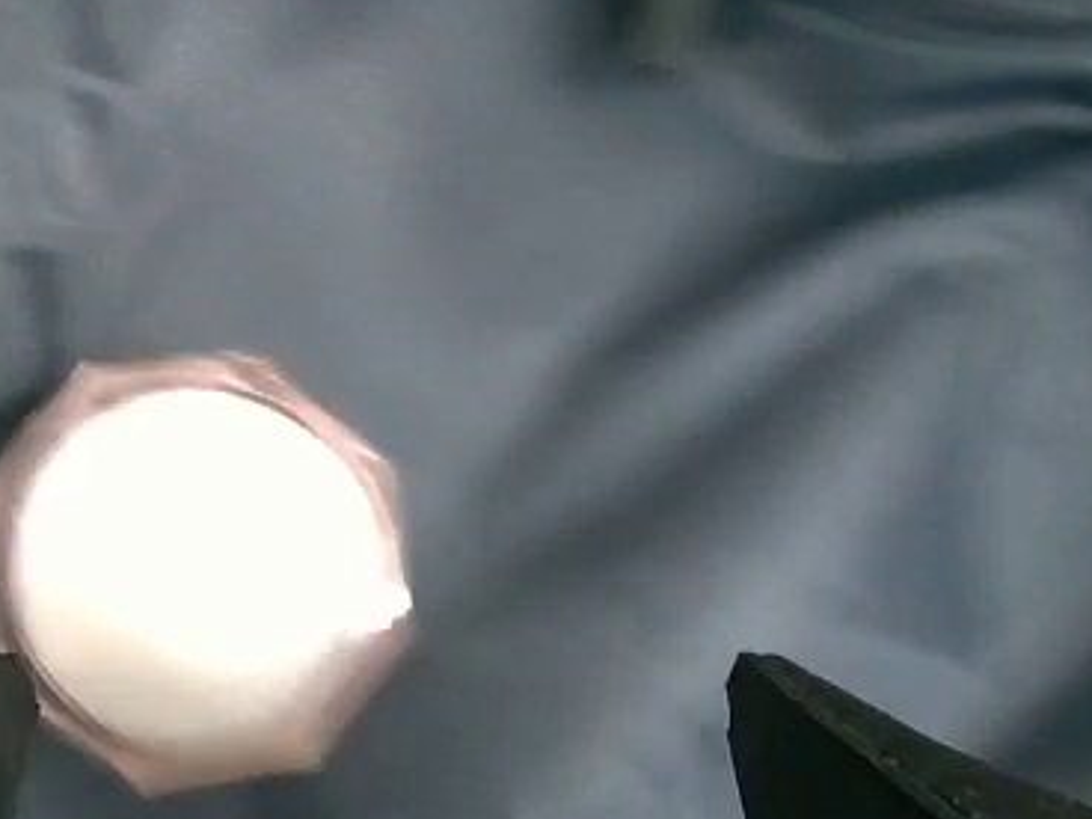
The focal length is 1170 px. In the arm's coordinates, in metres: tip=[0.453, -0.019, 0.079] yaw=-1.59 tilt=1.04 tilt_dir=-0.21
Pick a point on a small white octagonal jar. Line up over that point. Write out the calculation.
Small white octagonal jar: at (194, 574)
Where the gripper would land: (328, 679)
Offset right in the picture ≈ -0.020 m
Offset up in the picture ≈ 0.016 m
Picture right, in the arm's axes = (cos(yaw), sin(yaw)) = (cos(-1.59), sin(-1.59)) = (-0.019, -1.000)
Picture up, in the arm's axes = (-sin(yaw), cos(yaw)) = (1.000, -0.019)
Move = offset right × picture right + offset up × picture up = -0.020 × (-0.019, -1.000) + 0.016 × (1.000, -0.019) = (0.016, 0.020) m
New position = tip + move = (0.453, -0.019) + (0.016, 0.020) = (0.469, 0.001) m
Distance to move = √(0.016² + 0.020²) = 0.026 m
Already lined up (within 0.02 m)? 0.026 ≥ 0.02, so no
